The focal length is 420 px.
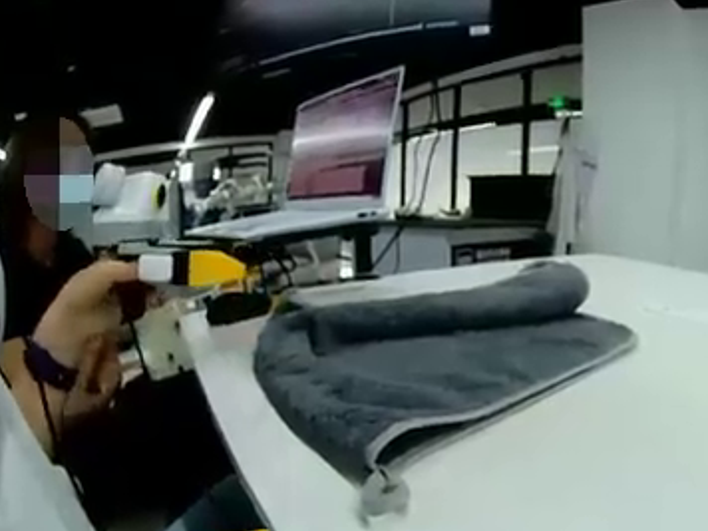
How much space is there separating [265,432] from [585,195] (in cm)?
294.0

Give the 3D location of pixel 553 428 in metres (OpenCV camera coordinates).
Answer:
(0.129, 0.106, 0.238)

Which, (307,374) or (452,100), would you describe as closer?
(307,374)

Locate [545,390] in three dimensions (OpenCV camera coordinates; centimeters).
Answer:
(14.7, 9.6, 29.1)

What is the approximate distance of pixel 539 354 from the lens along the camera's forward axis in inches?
13.39

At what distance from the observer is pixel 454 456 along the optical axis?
8.80 inches

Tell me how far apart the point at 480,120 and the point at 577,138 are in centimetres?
213.1

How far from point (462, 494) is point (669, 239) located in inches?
114.80

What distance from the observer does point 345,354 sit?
369mm

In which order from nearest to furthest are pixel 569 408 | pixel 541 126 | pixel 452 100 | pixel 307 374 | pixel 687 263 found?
pixel 569 408, pixel 307 374, pixel 687 263, pixel 541 126, pixel 452 100

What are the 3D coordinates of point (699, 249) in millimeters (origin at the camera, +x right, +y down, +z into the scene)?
(2192, -218, 2082)

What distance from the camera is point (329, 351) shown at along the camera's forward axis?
1.249ft

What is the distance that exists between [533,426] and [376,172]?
0.52 meters

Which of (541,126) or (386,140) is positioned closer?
(386,140)

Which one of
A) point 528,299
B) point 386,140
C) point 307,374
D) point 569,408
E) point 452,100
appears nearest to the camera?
point 569,408

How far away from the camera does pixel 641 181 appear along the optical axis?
2406 mm

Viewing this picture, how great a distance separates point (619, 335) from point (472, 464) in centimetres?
26.4

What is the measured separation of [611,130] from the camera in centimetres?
256.2

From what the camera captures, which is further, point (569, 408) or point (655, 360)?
point (655, 360)

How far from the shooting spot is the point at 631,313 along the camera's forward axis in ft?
1.65

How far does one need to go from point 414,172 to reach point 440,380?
218.18 inches

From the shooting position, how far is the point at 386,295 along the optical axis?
0.66 m

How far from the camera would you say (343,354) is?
369 millimetres
